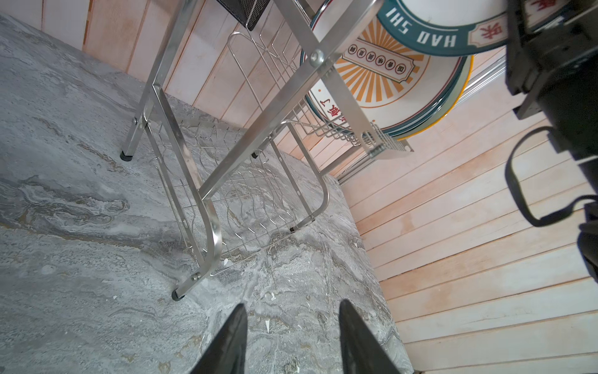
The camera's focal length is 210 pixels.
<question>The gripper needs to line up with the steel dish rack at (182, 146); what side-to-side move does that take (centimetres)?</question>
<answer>left by 13.0 cm</answer>
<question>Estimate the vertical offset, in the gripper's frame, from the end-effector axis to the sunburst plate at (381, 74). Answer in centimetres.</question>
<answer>up by 9.2 cm</answer>
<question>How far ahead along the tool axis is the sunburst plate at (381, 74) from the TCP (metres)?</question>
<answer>0.235 m</answer>
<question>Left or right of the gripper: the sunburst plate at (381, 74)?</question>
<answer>right</answer>
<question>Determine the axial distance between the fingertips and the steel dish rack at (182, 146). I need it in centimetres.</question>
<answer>17.8 cm</answer>
